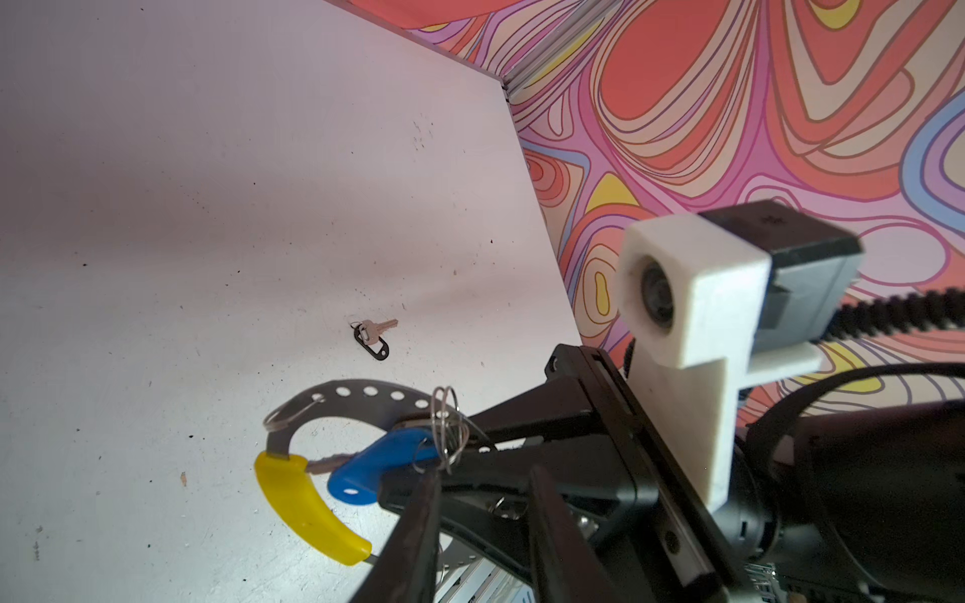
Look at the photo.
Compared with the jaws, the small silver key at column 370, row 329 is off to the left.
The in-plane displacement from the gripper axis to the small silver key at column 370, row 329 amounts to 5.1 inches to the left and 4.8 inches down.
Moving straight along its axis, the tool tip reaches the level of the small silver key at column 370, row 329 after 10.9 inches.
